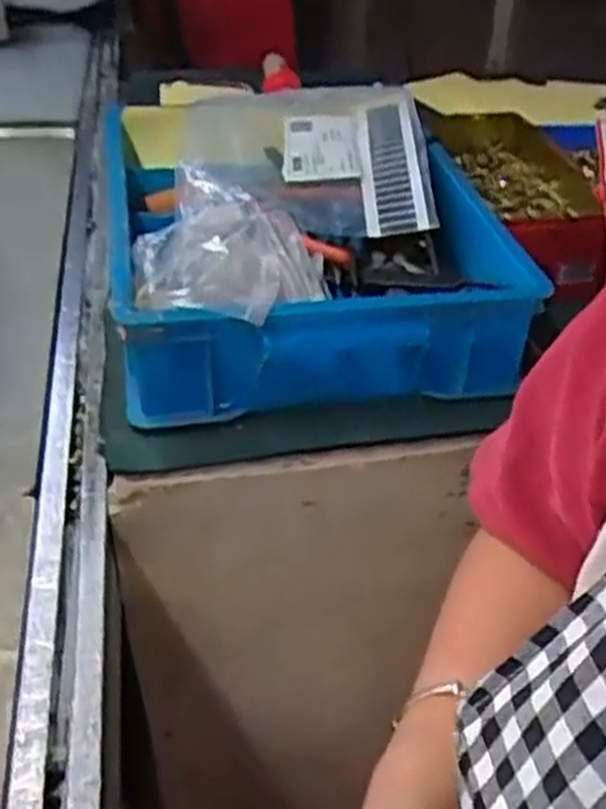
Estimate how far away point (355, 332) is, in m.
0.65
